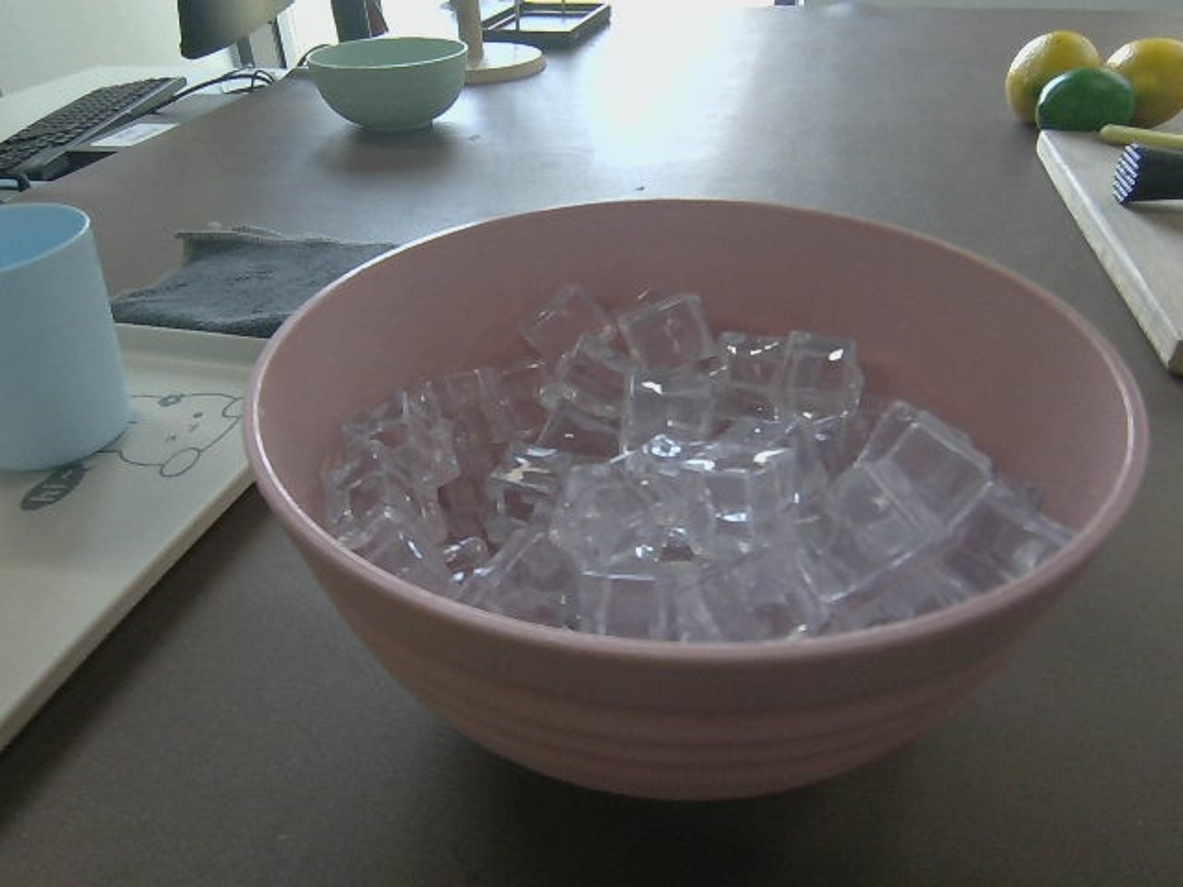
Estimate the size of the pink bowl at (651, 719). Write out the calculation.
Real span ≈ 15.8 cm
Opposite edges: (267, 498), (1130, 498)
Span in pixels = 1130 − 267 = 863 px
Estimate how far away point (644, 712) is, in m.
0.136
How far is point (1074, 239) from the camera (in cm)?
49.6
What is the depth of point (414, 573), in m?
0.194
